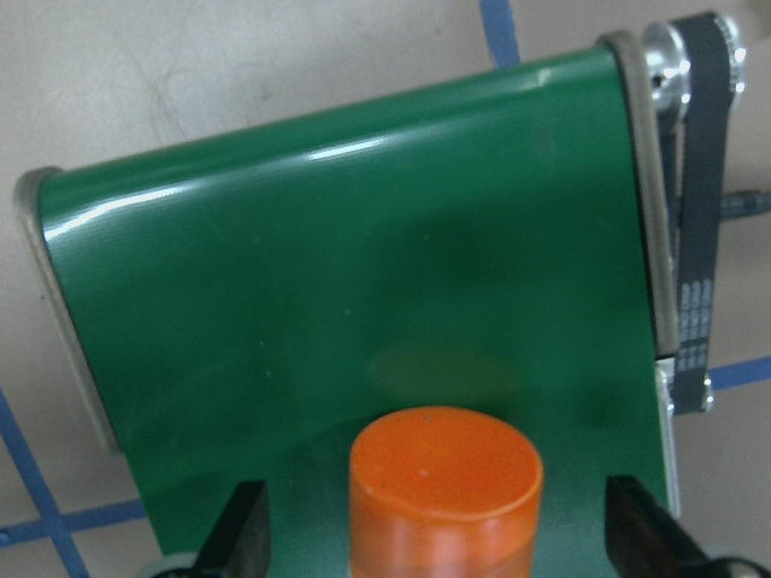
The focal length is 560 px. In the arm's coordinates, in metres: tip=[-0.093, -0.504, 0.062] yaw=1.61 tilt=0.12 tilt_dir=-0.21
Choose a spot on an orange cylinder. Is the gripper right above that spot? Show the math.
Orange cylinder: pixel (446, 494)
Where the gripper would land: (432, 491)
Error right in the picture ≈ 0.002 m
Error up in the picture ≈ 0.018 m
Picture right, in the arm's axes = (cos(yaw), sin(yaw)) = (cos(1.61), sin(1.61)) = (-0.039, 0.999)
Picture up, in the arm's axes = (-sin(yaw), cos(yaw)) = (-0.999, -0.039)
Move = error right × picture right + error up × picture up = 0.002 × (-0.039, 0.999) + 0.018 × (-0.999, -0.039) = (-0.018, 0.001) m
Target = tip + move = (-0.093, -0.504) + (-0.018, 0.001) = (-0.111, -0.503) m
Length of the move = √((-0.018)² + 0.001²) = 0.018 m
Lined up (within 0.02 m)? 0.018 < 0.02, so yes
